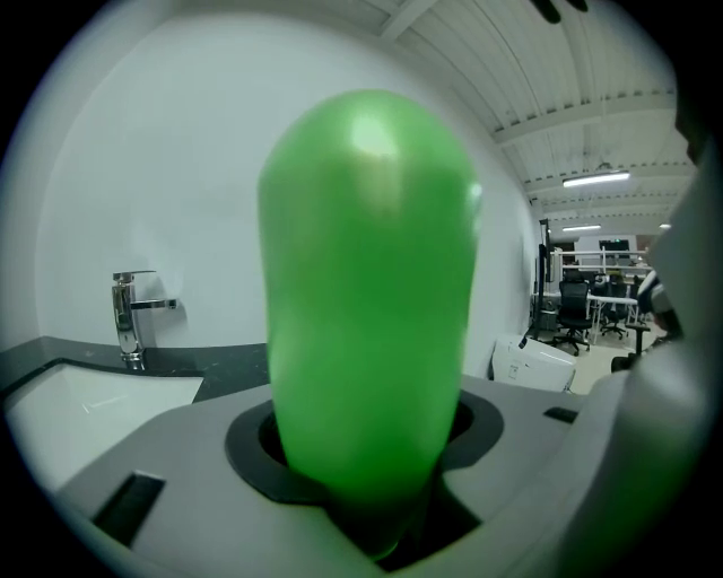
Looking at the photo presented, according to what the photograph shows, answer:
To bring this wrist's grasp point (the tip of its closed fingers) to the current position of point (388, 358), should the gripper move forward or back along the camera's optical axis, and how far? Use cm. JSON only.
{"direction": "back", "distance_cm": 6.4}

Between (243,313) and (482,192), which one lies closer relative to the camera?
(243,313)

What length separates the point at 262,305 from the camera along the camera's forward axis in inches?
14.34

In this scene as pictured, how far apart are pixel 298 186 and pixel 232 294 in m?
0.395

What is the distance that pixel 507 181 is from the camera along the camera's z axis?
4.789 ft

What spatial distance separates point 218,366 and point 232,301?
0.148 meters

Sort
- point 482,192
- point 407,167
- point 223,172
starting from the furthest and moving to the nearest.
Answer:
point 482,192 > point 223,172 > point 407,167

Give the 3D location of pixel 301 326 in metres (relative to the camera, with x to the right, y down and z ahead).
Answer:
(-0.019, 0.012, 0.049)

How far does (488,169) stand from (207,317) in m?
1.926

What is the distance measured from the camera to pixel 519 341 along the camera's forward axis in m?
1.015

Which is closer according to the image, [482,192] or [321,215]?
[321,215]

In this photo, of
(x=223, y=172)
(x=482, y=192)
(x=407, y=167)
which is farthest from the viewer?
(x=482, y=192)

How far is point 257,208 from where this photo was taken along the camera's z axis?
341 mm

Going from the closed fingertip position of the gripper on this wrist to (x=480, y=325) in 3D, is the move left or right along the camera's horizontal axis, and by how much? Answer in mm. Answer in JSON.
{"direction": "right", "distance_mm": 765}

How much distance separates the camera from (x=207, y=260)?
0.965 feet

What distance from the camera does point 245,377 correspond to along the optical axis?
0.719ft

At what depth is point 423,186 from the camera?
0.047 metres

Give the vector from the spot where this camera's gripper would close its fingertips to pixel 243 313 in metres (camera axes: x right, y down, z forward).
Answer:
(-0.284, 0.006, 0.232)

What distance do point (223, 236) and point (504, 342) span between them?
1693 millimetres

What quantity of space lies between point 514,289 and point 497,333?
64.9 cm

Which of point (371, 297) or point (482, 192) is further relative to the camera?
point (482, 192)

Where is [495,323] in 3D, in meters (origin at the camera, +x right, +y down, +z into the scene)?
(1.059, 0.289, 1.160)

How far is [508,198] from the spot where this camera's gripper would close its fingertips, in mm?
2302

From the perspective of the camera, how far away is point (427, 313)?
0.048 meters

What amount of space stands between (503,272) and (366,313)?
1.660 m

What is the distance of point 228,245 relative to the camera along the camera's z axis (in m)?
0.317

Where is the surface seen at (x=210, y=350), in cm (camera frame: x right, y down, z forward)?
(-33.0, 13.6, 28.2)
